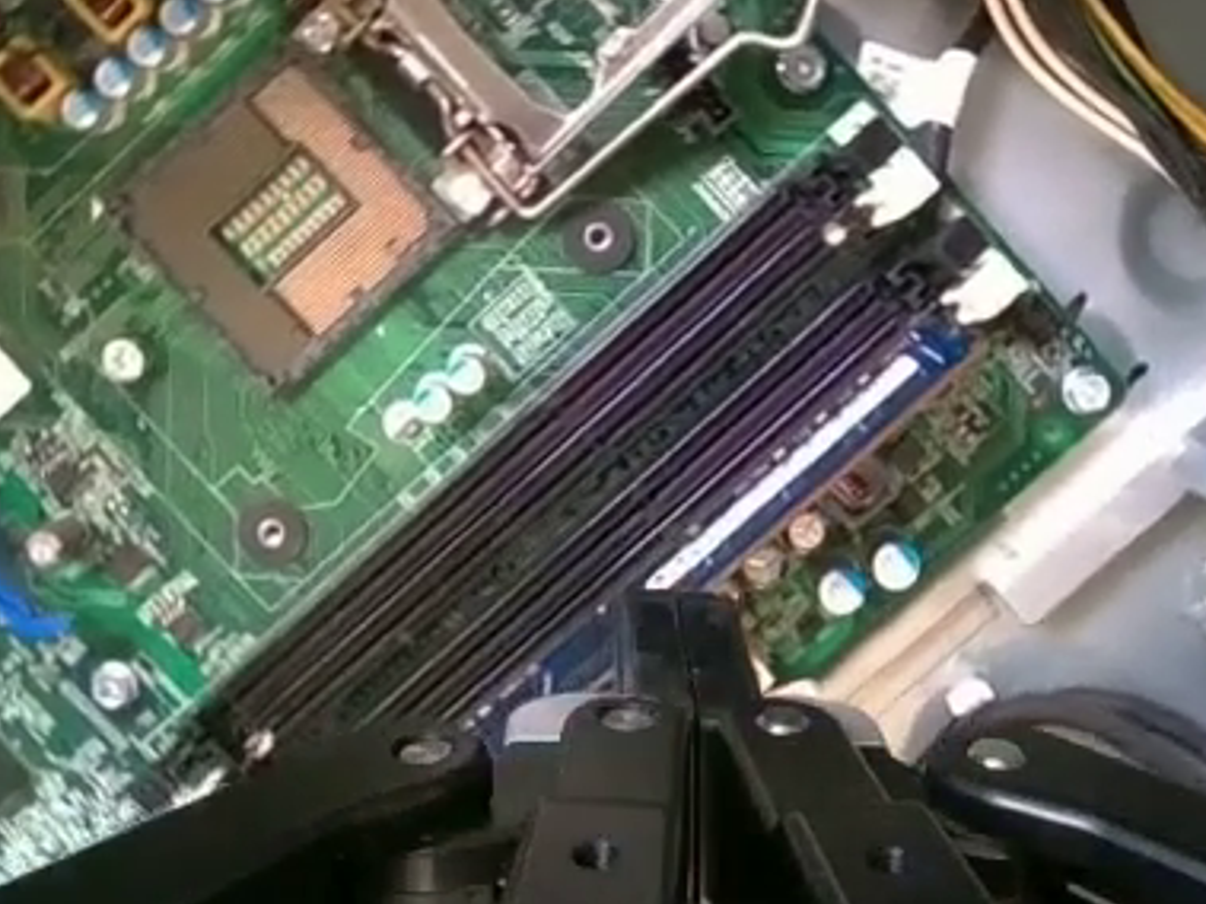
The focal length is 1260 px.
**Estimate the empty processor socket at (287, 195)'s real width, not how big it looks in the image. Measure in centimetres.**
roughly 4 centimetres

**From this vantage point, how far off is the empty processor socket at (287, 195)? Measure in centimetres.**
Roughly 21 centimetres from the viewpoint.

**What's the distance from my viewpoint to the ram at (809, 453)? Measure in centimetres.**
Roughly 19 centimetres.

